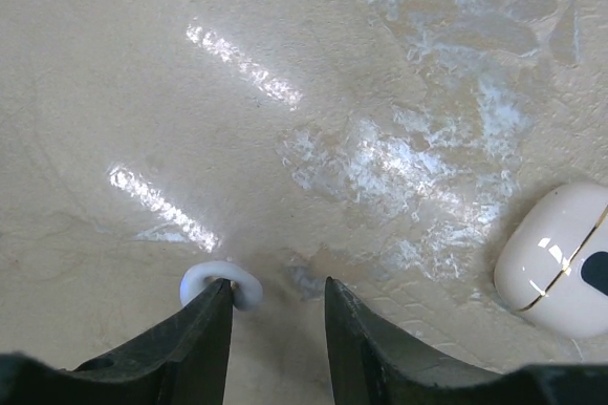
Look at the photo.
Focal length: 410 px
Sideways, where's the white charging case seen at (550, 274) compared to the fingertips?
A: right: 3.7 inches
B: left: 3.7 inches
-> A
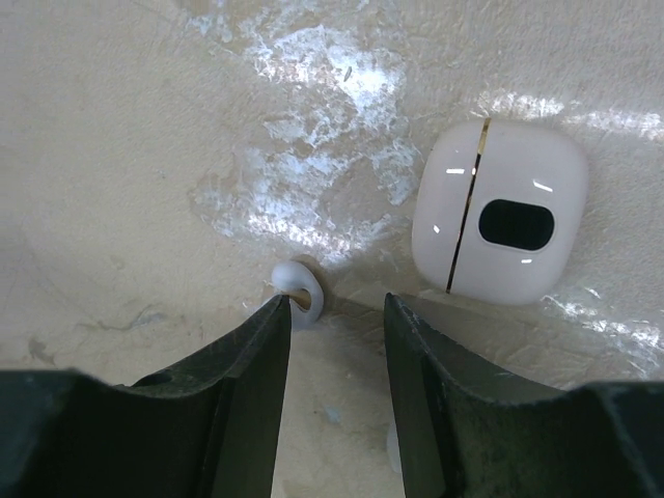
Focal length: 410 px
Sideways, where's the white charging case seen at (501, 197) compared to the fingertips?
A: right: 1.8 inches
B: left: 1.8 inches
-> A
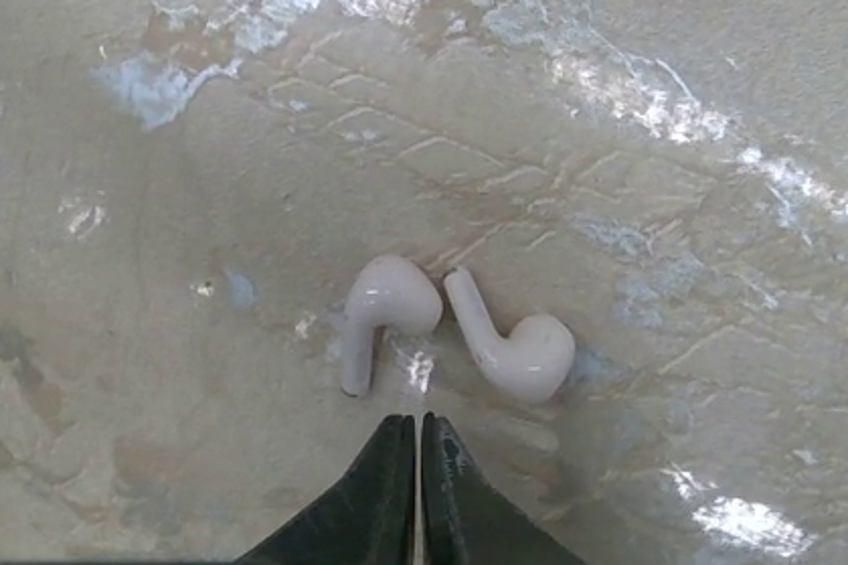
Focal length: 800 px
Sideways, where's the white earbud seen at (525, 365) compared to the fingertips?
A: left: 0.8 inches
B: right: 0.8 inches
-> B
